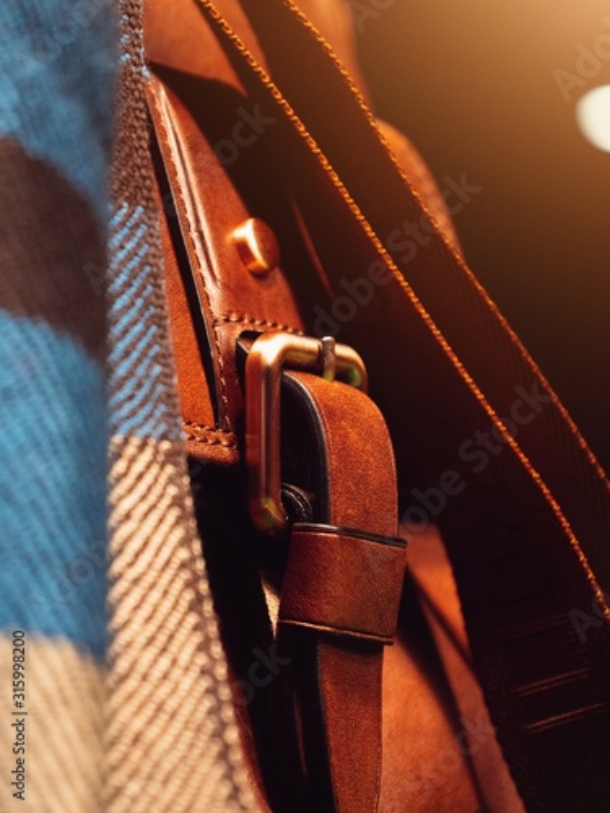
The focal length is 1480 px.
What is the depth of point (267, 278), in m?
0.310
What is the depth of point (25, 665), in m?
0.203
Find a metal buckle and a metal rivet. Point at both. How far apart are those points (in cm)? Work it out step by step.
Metal buckle: at (269, 410), depth ≈ 27.2 cm
Metal rivet: at (257, 246), depth ≈ 30.4 cm
Offset in the image plane ≈ 3.4 cm
Depth offset = 30.4 - 27.2 = 3.2 cm
Total distance = √(offset in the image plane² + depth offset²) = √(3.4² + 3.2²) = 4.7 cm
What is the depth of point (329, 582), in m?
0.261
